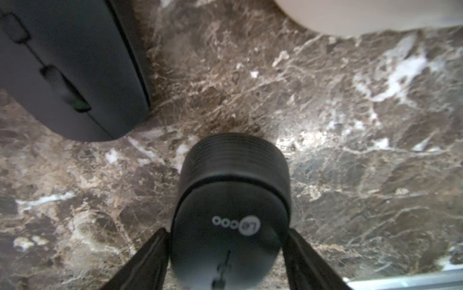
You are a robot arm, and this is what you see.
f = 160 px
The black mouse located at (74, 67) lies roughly 101 millimeters from the fingertips.
